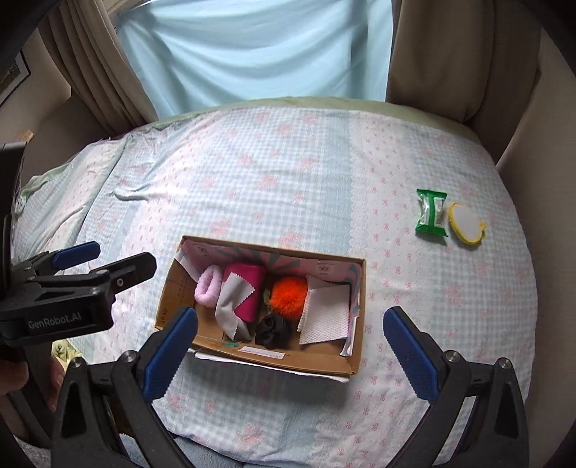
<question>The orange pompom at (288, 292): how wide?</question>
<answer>6.0cm</answer>
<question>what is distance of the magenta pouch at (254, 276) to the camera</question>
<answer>36.5cm</answer>
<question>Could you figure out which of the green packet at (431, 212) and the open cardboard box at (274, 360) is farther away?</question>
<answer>the green packet</answer>
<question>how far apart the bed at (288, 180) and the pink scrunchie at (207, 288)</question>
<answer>31.2cm</answer>
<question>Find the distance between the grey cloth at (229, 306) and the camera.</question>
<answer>34.6cm</answer>
